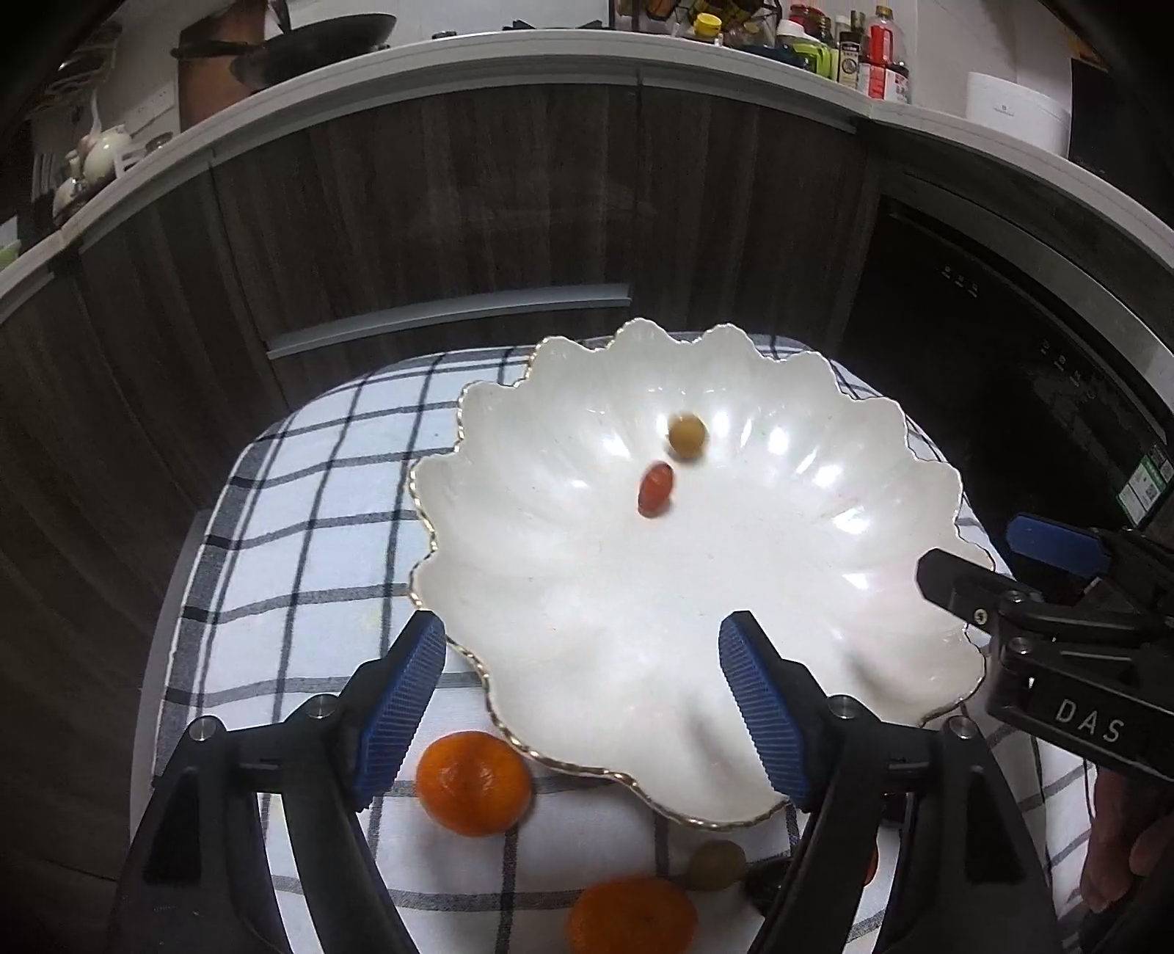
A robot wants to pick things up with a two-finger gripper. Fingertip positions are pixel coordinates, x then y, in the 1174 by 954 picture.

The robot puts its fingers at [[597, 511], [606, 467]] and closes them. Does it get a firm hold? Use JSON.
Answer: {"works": false, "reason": "misses"}

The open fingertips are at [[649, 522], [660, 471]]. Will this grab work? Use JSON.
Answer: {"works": true}

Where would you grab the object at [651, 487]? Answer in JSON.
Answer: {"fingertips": [[631, 478], [679, 514]]}

